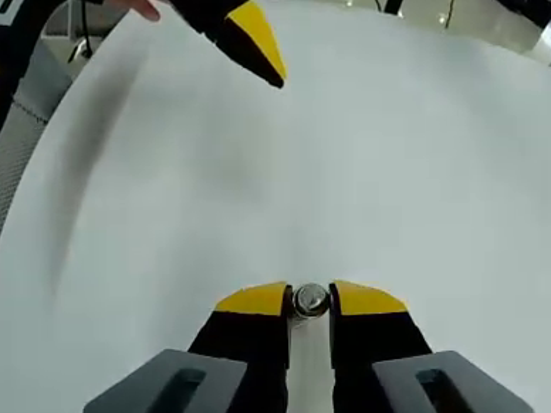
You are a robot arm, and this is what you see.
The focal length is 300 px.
What's the z-distance of the spot at (310, 145) from the camera? Roughly is fine. Roughly 9 inches from the viewpoint.
Is the spot at (232, 30) out past 10 inches from the camera? Answer yes or no. No
For the log: distance between the spot at (425, 259) and the spot at (310, 145)? Roughly is fine. approx 5 inches
the depth at the spot at (354, 182)? Roughly is fine. Maybe 8 inches.
Distance from the spot at (232, 30) to the spot at (97, 233)? Roughly is fine. Best guess: 6 inches.
Guess how far the spot at (425, 259) is from the lens. Roughly is fine. Roughly 7 inches from the viewpoint.
For this image, determine the depth of the spot at (222, 185). Roughly is fine. Close to 8 inches.
